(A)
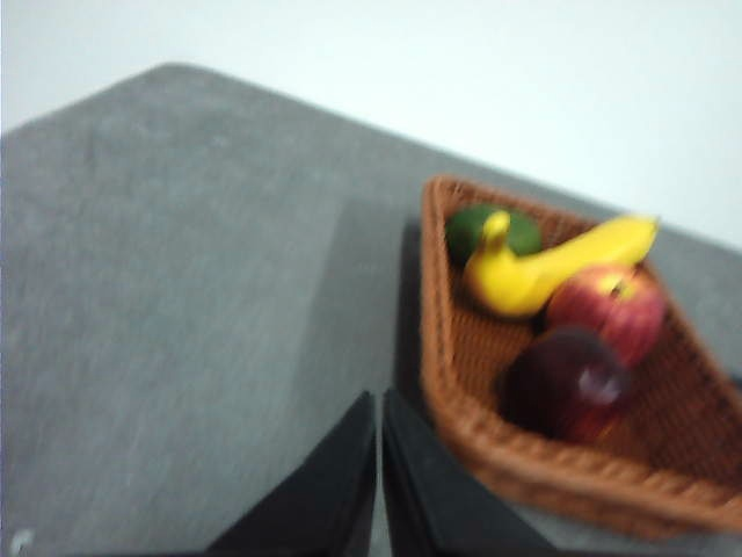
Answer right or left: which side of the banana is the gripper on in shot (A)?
Left.
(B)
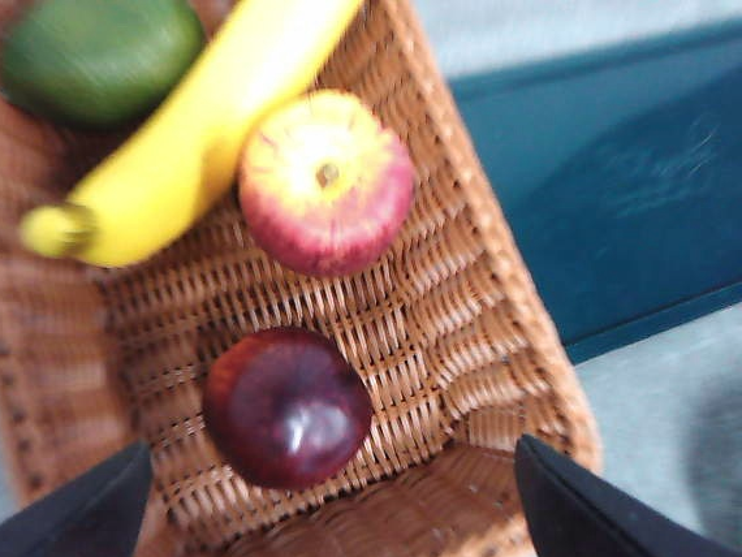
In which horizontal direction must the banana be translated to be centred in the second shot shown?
Right.
